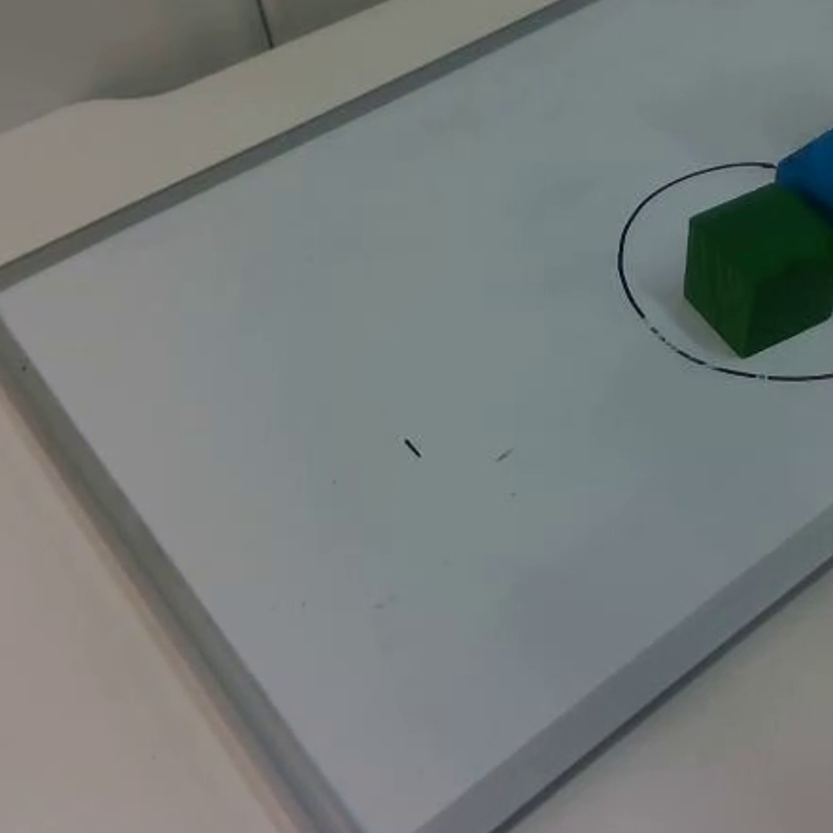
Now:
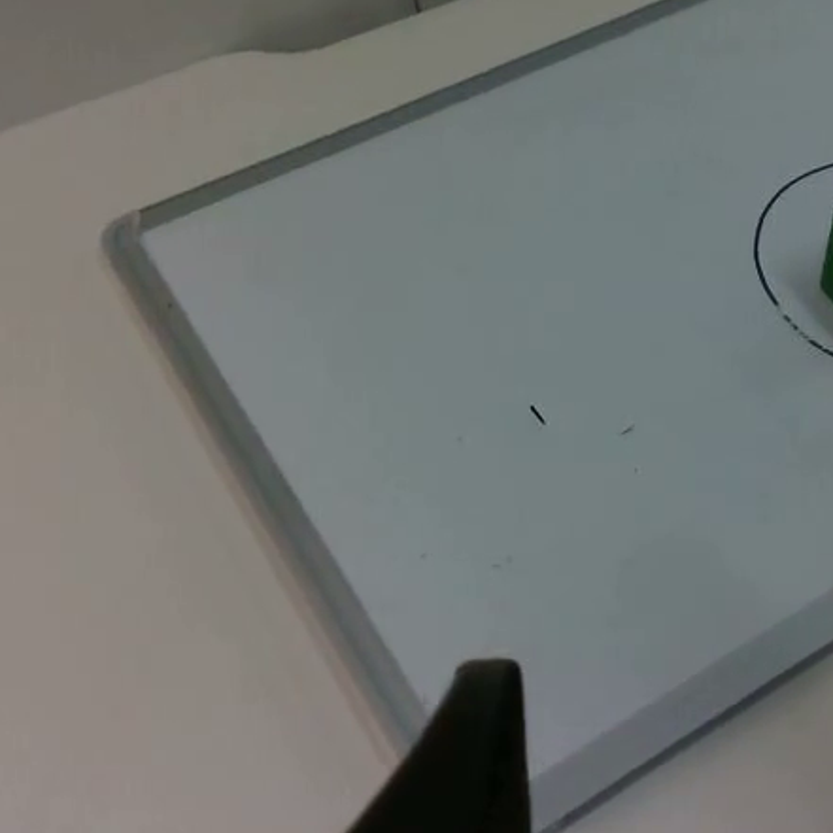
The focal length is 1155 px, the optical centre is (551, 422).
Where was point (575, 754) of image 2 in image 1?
[466, 790]
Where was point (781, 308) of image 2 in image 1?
[647, 321]
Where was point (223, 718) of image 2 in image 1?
[102, 792]
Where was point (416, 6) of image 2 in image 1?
[269, 42]
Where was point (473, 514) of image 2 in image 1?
[351, 555]
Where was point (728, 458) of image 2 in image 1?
[604, 474]
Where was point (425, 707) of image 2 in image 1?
[311, 758]
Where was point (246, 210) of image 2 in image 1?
[102, 262]
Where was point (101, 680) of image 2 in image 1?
out of view
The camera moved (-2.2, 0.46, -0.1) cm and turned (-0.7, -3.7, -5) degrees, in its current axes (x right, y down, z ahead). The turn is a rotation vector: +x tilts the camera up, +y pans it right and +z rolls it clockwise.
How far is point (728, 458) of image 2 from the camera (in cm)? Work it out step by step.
In image 1: (604, 474)
Lens distortion: small
With the camera's turn undone = (604, 474) rotated by (0.7, 3.7, 5) degrees = (675, 468)
Shift in x = 675 − 728 = -53 px
Pixels from centre = 675 − 551 = 124 px
Depth = (focal length × move right − pixels from centre × move ahead) ÷ shift = (1155 × (-2.2) − 124 × (-0.1)) ÷ (-53) = (-2541 − (-12.4)) ÷ (-53) = -2528.6 ÷ (-53) = 47.7 cm
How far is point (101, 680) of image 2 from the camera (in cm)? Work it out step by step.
In image 1: out of view, so can't triangulate
Depth ≈ 43.3 cm
